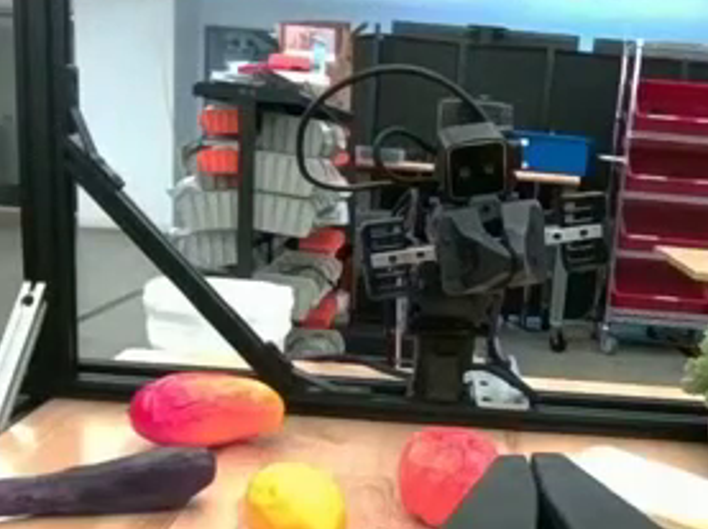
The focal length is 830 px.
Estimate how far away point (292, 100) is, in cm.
258.6
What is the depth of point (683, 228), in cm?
414.3
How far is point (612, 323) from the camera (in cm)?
435.0
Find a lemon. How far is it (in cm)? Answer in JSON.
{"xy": [292, 502], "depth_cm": 48.2}
